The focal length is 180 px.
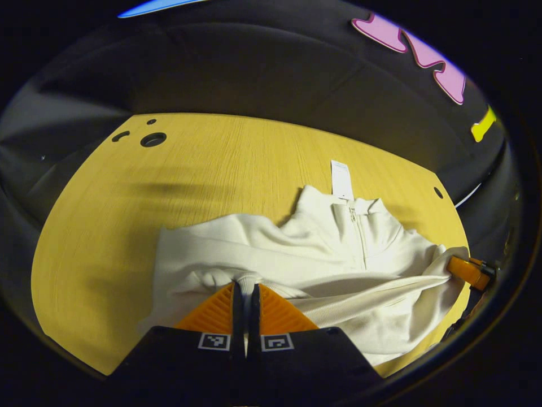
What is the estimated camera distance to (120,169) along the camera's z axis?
0.223 metres

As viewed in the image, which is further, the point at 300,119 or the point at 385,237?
the point at 300,119

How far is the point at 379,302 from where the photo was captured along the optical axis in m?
0.152

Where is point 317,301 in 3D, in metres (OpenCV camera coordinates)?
(0.048, 0.104, 0.146)

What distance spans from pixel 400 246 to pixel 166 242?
338 millimetres

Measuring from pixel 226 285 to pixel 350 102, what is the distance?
0.420m

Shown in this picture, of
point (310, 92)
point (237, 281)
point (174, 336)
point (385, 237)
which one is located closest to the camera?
point (174, 336)

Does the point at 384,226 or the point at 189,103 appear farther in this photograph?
the point at 189,103

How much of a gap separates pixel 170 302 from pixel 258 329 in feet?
0.359

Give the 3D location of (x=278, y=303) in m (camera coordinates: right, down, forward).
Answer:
(0.007, 0.075, 0.104)

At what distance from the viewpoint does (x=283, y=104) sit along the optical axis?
1.081 feet

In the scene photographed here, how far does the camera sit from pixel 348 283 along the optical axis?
18.7 centimetres

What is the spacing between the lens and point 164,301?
13.0cm

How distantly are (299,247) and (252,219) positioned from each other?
0.221 feet

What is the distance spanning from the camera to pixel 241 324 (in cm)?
7.8

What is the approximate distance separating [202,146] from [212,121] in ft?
0.326

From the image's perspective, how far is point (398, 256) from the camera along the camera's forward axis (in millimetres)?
229

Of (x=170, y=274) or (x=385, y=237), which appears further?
(x=385, y=237)

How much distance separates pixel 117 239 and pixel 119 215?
0.040 metres

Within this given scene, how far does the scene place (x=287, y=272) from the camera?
179 mm

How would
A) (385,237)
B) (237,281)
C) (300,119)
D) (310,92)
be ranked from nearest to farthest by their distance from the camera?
(237,281) → (385,237) → (310,92) → (300,119)

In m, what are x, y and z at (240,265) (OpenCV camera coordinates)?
(-0.029, 0.070, 0.167)

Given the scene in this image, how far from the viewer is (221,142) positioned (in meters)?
0.300
